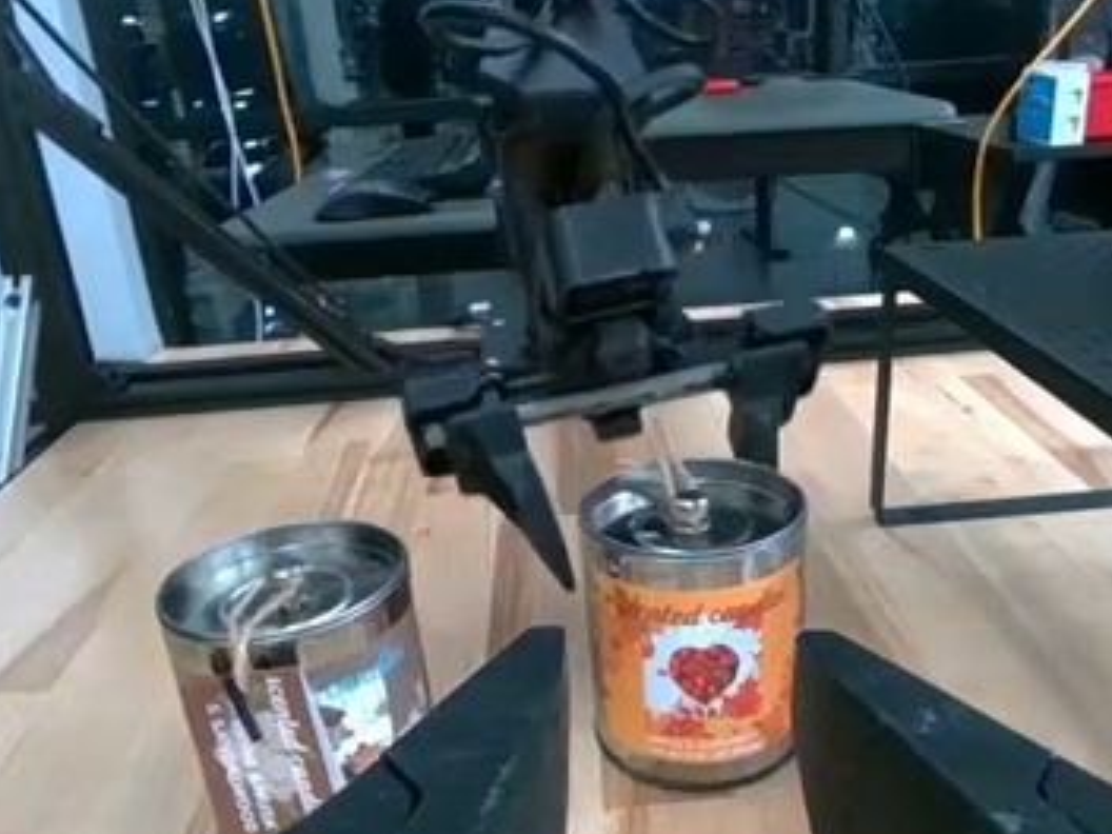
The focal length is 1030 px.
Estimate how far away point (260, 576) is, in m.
0.325
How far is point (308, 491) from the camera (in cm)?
62.6
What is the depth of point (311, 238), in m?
1.077
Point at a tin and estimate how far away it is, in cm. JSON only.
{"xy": [298, 715], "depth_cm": 29.0}
